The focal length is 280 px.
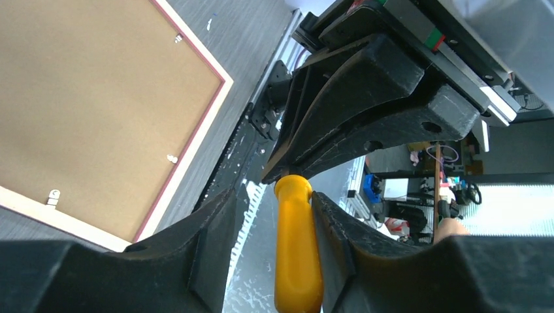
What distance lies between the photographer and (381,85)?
0.100 meters

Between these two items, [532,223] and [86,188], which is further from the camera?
[532,223]

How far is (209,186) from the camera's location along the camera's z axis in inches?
19.21

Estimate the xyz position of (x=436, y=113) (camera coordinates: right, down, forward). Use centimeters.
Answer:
(5.7, -1.6, 10.0)

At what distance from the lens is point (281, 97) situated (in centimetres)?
60.7

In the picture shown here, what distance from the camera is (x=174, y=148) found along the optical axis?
1.401ft

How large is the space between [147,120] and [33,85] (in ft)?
0.416

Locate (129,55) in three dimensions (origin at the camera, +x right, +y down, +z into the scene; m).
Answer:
(-0.201, -0.139, 0.380)

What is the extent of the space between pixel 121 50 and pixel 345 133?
36.1 centimetres

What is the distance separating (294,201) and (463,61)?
0.277 ft

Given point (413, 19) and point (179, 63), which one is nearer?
point (413, 19)

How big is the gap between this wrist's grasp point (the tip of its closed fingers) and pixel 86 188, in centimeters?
28.7

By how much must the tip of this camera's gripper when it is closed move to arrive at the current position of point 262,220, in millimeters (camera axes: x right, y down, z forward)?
(-26, 112, 440)

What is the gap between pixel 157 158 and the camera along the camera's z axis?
15.87 inches

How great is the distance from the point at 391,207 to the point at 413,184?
0.364 meters

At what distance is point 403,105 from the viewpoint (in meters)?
0.109

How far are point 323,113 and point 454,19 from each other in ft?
0.196

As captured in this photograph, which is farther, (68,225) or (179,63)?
(179,63)

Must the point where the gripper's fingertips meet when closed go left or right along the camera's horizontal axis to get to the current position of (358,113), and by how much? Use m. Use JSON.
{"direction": "right", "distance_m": 0.038}

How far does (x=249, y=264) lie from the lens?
1.795 ft

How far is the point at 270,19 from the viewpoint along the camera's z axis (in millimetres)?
667

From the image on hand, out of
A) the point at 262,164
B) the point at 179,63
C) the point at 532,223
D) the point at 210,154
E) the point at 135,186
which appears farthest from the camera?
the point at 532,223

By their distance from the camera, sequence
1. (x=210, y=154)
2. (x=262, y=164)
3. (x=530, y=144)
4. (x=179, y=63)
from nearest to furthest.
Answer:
(x=179, y=63), (x=210, y=154), (x=262, y=164), (x=530, y=144)

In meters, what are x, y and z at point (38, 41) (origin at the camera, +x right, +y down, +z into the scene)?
(-0.259, -0.127, 0.303)

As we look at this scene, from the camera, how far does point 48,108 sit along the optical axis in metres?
0.306

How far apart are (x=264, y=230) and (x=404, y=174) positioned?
2994mm

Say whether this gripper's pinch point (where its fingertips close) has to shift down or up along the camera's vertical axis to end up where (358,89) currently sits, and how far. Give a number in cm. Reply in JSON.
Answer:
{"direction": "up", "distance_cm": 4.4}
